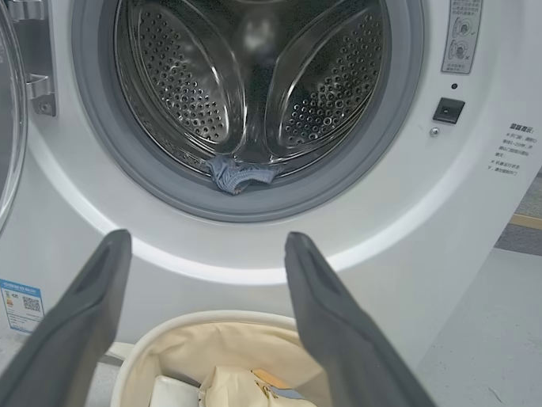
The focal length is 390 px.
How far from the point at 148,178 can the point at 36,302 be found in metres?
0.292

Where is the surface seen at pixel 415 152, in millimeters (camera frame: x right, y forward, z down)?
(142, 407, -50)

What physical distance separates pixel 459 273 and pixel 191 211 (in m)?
0.311

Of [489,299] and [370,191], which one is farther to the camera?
[489,299]

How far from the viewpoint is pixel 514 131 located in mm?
373

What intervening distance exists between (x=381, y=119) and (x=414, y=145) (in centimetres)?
4.4

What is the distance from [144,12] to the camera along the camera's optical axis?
398 millimetres

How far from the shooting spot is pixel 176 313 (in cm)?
52.2

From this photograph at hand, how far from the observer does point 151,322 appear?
21.18 inches

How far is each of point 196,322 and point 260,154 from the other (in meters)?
0.223

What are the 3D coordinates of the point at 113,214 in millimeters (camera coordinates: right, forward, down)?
(-197, 465, 15)

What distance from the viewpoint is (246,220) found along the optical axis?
0.460m

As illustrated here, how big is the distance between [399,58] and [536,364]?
2.617ft

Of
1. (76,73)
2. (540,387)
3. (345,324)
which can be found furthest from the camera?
(540,387)

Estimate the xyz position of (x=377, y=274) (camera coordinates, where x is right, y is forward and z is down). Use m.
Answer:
(0.120, 0.465, 0.082)

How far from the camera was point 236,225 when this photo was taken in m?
0.470

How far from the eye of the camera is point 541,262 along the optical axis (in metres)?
1.199

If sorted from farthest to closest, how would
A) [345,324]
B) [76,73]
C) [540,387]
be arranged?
[540,387], [76,73], [345,324]

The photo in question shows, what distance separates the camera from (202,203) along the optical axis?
0.460 metres

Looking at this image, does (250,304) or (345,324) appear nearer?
(345,324)

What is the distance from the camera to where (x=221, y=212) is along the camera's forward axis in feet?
1.516

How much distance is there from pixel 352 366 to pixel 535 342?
1041 mm

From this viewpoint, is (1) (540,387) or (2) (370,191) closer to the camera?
(2) (370,191)
